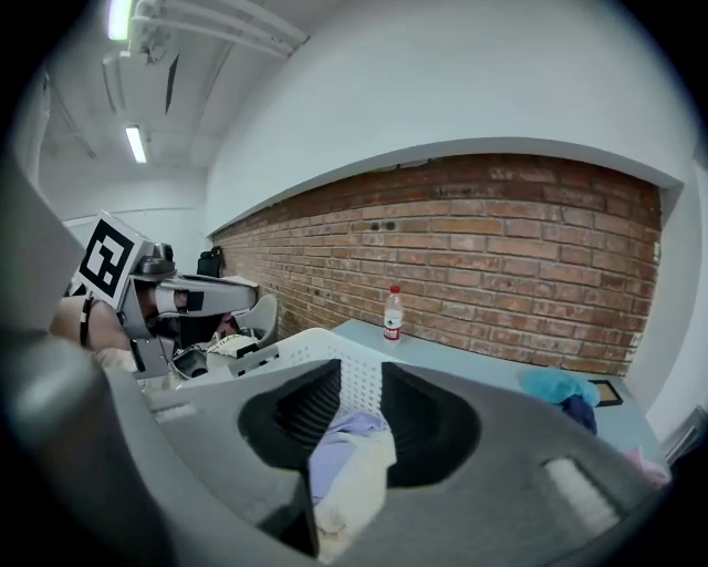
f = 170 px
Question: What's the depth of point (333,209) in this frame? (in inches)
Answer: 31.6

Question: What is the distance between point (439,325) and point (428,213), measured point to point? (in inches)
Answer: 16.2

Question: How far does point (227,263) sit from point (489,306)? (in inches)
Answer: 124.7

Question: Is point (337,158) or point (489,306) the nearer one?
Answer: point (489,306)

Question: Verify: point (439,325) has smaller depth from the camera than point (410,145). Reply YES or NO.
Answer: NO.

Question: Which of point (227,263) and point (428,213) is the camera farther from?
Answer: point (227,263)

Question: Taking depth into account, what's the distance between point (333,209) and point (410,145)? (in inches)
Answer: 19.1

